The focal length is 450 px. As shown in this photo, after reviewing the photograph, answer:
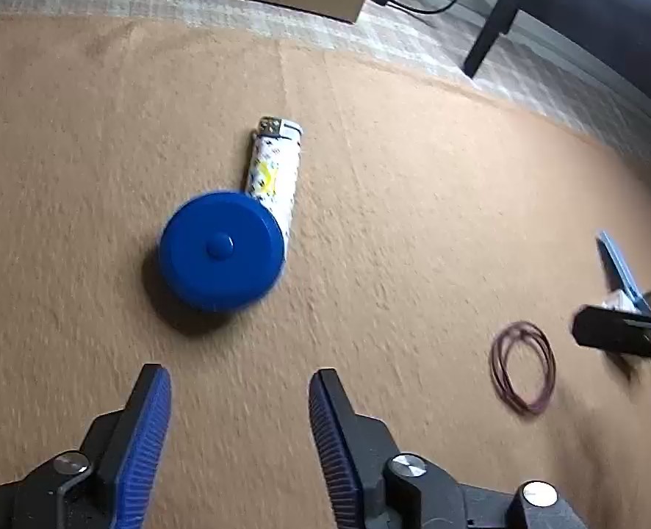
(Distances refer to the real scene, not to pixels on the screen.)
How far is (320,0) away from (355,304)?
240 mm

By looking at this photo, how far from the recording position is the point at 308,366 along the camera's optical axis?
0.185 m

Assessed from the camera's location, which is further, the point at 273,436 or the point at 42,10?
the point at 42,10

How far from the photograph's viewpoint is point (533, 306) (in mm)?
263

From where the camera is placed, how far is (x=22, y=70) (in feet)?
0.614

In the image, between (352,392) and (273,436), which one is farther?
(352,392)

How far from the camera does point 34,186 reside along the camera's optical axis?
166 mm

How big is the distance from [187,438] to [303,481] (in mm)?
48

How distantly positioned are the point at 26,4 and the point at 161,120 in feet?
0.476

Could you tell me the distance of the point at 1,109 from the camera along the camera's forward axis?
0.568ft

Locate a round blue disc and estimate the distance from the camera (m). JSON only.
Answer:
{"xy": [221, 259], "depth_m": 0.170}

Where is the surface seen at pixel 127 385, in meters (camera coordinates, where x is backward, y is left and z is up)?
(-0.151, 0.071, -0.045)

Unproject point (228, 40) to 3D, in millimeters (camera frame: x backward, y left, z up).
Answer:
(-256, 56, 141)

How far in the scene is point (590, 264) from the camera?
0.317m

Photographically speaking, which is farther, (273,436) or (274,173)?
(274,173)

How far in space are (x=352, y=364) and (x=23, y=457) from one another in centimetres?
13.8

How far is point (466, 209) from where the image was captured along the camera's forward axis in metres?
0.273

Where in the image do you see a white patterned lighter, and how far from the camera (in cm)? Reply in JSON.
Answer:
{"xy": [275, 174], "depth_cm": 20.9}

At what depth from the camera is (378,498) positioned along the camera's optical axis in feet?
0.244
